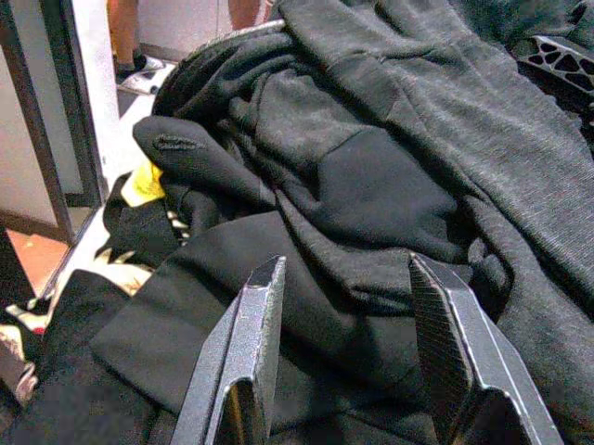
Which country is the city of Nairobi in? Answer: Kenya
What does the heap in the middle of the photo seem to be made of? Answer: Fabric
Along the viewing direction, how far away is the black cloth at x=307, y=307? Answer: 15.2 centimetres
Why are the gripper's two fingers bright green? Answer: The gripper's fingers aren't green; they are dark grey or black.
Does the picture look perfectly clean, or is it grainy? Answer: It looks grainy
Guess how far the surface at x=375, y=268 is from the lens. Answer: 14.3 centimetres
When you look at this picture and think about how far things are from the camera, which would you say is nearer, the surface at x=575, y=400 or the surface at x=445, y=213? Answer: The surface at x=575, y=400
